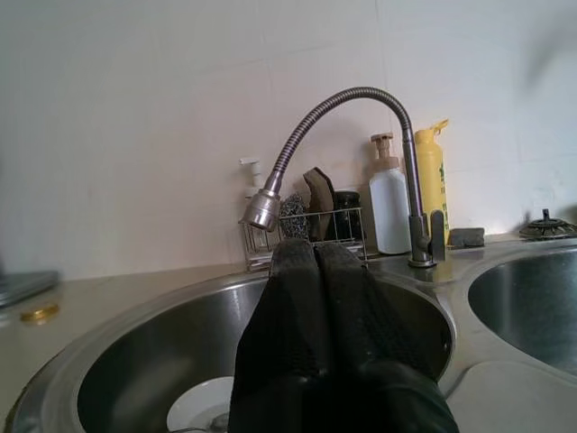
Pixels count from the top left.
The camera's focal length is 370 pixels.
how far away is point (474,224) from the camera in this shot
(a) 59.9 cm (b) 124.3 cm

(a)

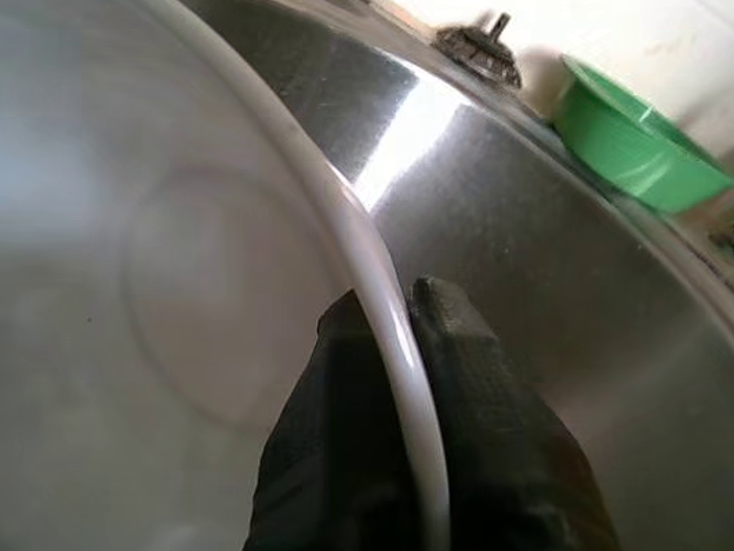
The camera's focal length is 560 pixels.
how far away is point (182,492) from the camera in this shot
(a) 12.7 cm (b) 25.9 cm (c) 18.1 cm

(a)

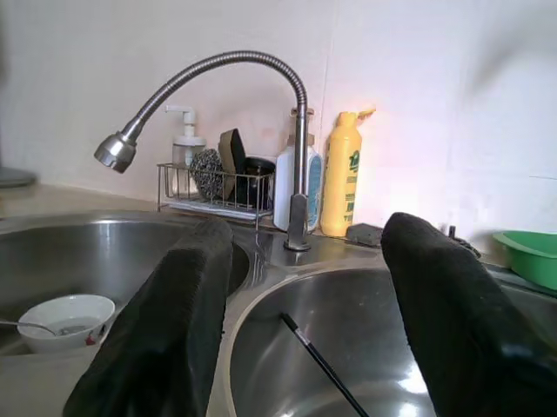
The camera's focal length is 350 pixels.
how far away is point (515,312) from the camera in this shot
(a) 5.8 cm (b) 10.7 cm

(a)

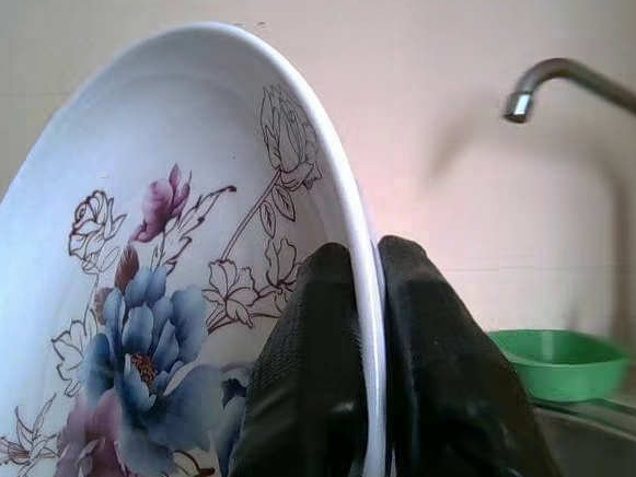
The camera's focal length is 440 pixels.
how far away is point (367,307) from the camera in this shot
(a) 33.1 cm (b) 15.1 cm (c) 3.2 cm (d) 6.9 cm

(d)

